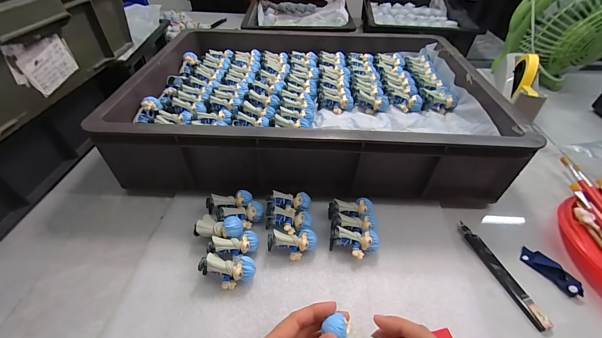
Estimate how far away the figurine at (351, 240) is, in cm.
35.0
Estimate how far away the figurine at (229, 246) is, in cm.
34.4
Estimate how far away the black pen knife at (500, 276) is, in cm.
34.3
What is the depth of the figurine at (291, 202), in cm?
39.8
